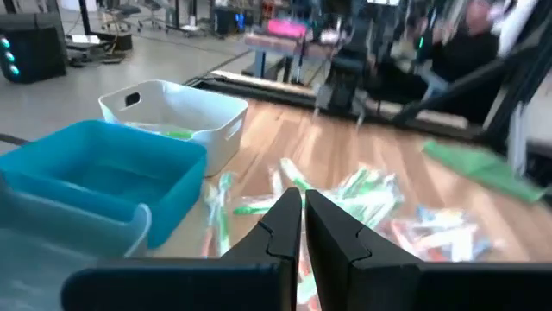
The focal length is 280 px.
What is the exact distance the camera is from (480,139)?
678 mm

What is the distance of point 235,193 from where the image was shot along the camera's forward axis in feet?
1.298

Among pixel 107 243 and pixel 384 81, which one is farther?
pixel 384 81

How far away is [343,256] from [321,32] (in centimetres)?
184.9

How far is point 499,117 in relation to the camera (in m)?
0.641

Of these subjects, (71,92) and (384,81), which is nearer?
(384,81)

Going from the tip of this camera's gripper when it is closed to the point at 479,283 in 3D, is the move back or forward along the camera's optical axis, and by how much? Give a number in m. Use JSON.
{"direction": "back", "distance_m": 0.075}

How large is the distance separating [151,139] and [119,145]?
0.056m

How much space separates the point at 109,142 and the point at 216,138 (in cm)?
15.6

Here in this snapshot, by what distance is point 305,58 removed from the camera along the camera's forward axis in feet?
5.535

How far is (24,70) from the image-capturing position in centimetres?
296.5

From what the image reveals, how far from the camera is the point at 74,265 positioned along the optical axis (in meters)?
0.269

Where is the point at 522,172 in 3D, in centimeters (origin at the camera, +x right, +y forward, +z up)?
(50.3, 56.8, -2.9)

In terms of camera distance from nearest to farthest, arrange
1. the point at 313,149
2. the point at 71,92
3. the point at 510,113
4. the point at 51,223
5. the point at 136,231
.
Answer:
the point at 136,231
the point at 51,223
the point at 313,149
the point at 510,113
the point at 71,92

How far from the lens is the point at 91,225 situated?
0.873 feet

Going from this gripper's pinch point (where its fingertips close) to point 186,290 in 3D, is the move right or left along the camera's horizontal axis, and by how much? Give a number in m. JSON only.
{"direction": "left", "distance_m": 0.022}

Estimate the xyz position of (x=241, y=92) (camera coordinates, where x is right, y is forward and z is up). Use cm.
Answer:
(-9.8, 75.6, 17.7)

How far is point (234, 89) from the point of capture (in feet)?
2.474

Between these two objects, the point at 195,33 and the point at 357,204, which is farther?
the point at 195,33

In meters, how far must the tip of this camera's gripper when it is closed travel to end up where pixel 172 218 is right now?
0.247

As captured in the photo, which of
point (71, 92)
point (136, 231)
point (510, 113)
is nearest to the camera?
point (136, 231)

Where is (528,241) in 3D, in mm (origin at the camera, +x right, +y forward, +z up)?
(359, 395, -119)

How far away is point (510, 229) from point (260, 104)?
1.837 feet

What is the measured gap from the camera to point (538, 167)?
25.93 inches

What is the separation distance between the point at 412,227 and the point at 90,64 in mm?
4614

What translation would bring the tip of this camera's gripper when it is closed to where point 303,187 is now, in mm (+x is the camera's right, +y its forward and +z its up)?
(27, 295, -24)

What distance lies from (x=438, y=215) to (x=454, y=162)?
27.3 cm
